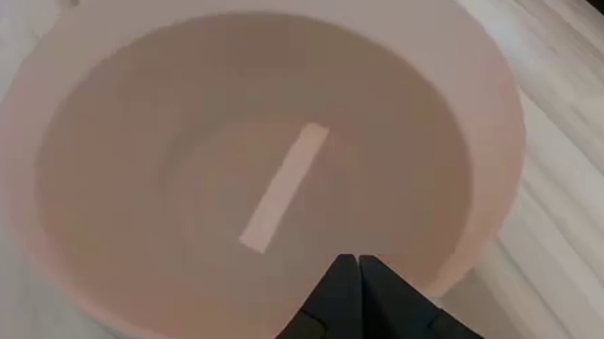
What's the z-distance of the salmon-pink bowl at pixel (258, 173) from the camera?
21.8 centimeters from the camera.

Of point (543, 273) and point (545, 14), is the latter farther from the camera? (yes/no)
Yes.

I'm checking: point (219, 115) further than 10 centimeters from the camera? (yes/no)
Yes.

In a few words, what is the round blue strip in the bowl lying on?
The strip is pale and rectangular, not round and blue; it lies on the bowl's inner bottom.

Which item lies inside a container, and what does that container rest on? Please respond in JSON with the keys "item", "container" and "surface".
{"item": "pale flat strip", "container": "pinkish bowl", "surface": "light wood-grain surface"}

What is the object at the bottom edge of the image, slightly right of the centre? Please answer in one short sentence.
It appears to be the black tip of the robot's gripper.

